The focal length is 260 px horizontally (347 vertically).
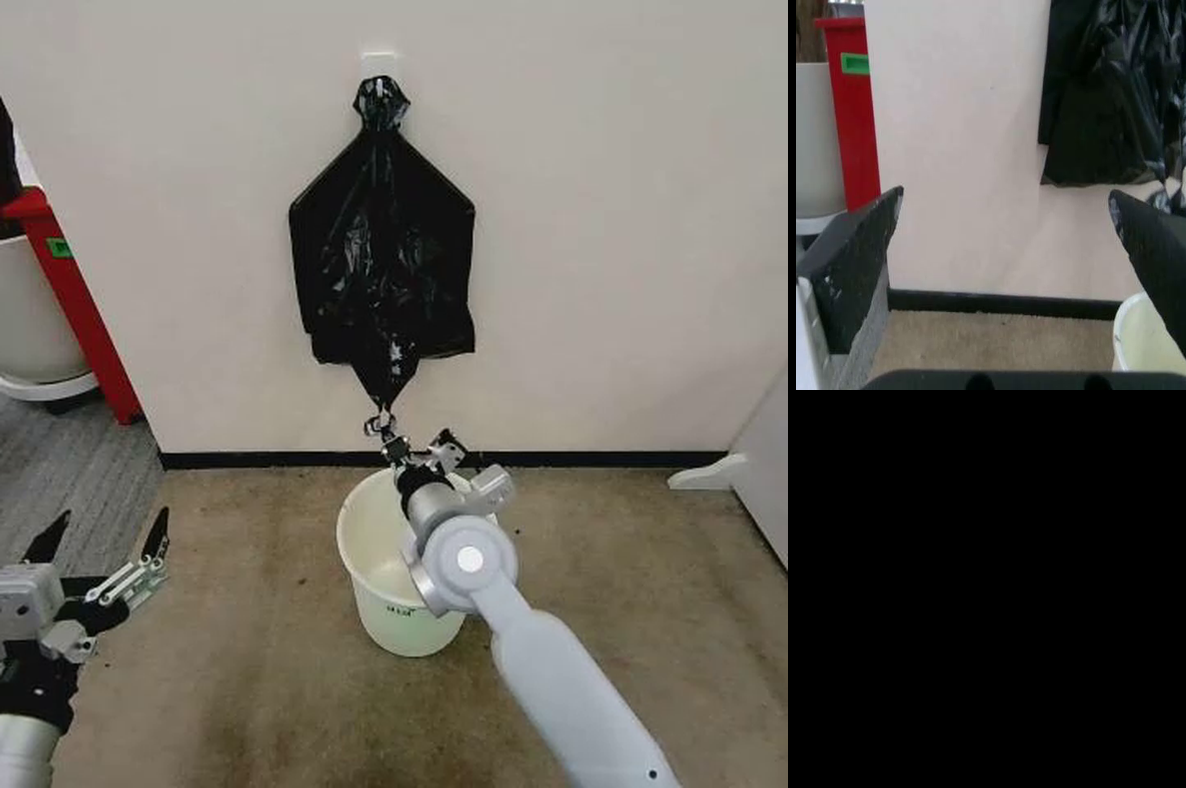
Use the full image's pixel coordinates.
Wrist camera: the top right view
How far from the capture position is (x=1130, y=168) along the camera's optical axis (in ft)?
1.940

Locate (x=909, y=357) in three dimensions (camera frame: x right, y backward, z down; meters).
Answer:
(-0.209, -0.671, 0.314)

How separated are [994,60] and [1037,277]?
456 mm

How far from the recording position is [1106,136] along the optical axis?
0.589 meters

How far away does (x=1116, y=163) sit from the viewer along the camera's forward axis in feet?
1.940

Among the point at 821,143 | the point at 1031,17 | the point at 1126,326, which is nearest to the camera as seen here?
the point at 1126,326

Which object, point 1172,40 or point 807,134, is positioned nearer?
point 1172,40

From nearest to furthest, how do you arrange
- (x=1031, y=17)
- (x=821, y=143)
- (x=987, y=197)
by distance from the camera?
1. (x=1031, y=17)
2. (x=987, y=197)
3. (x=821, y=143)

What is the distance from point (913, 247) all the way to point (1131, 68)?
607 mm

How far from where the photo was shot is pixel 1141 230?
10.4 cm

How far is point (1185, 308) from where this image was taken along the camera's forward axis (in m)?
0.085

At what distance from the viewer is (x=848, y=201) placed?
82.3 cm

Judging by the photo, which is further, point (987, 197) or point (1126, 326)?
point (987, 197)

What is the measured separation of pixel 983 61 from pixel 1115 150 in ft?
1.072

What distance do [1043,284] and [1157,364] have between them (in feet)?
1.056

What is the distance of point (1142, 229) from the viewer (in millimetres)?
104

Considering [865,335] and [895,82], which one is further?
[865,335]

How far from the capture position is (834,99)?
73.9cm

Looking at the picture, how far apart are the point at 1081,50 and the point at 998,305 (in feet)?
1.815

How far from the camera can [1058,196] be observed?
2.237ft

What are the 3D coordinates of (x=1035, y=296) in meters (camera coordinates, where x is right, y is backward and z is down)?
(0.131, -0.781, 0.224)

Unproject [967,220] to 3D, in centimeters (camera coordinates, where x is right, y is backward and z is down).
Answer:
(-6.4, -70.3, 5.1)

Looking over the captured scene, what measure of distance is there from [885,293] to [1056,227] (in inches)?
21.54
